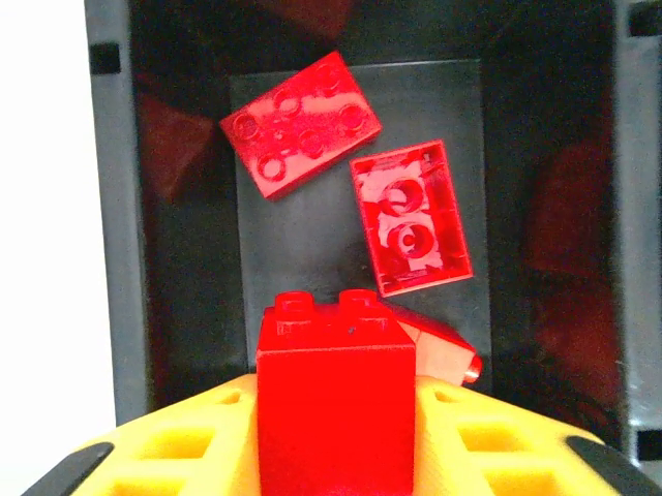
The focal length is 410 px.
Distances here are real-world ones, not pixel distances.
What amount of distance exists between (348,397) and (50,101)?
17.2 cm

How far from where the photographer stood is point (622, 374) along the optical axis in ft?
0.29

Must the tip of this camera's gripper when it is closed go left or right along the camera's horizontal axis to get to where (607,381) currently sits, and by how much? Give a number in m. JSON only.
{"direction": "right", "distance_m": 0.062}

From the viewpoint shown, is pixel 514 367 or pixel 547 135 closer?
pixel 547 135

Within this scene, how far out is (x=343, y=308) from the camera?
95 mm

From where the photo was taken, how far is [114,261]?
89 millimetres

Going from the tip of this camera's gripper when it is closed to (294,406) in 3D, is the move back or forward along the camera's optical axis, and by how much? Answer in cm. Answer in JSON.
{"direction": "back", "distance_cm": 1.7}

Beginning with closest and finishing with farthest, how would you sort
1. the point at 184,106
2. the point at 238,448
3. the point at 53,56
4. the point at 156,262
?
the point at 238,448, the point at 156,262, the point at 184,106, the point at 53,56

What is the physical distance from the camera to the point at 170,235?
4.05 inches

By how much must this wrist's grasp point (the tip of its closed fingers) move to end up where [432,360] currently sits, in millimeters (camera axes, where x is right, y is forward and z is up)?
(31, 39, -2)

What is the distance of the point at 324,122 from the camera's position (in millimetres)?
142

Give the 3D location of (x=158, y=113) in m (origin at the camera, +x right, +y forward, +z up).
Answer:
(-0.043, 0.100, 0.033)

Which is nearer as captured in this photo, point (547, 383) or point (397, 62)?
point (547, 383)

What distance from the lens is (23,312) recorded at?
0.557 feet

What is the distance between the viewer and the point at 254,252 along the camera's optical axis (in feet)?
0.54

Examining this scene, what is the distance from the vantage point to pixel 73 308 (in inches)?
6.65

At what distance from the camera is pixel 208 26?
0.405 ft

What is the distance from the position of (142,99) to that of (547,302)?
119 millimetres

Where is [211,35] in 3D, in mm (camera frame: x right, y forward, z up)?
(-38, 129, 68)

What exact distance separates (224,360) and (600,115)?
12.8 cm

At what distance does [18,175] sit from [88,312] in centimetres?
6.4

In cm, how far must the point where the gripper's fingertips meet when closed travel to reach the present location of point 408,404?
2.1

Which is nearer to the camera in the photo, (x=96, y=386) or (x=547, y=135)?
(x=547, y=135)

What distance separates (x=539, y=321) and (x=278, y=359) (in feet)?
0.28

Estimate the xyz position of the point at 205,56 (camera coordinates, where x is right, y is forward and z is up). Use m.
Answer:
(-0.042, 0.134, 0.063)

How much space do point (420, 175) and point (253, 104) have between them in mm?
63

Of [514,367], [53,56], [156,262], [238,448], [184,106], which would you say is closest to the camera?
[238,448]
